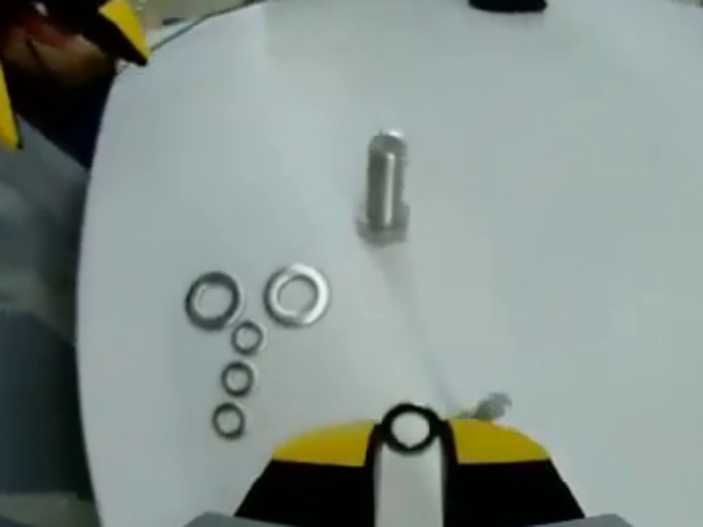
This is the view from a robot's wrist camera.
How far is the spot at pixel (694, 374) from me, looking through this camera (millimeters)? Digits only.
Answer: 186
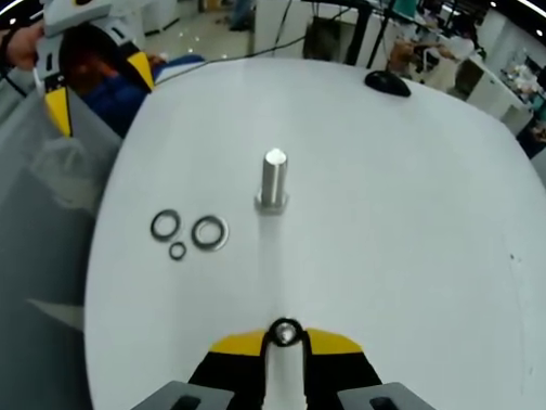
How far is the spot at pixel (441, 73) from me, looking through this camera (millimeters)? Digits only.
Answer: 1329
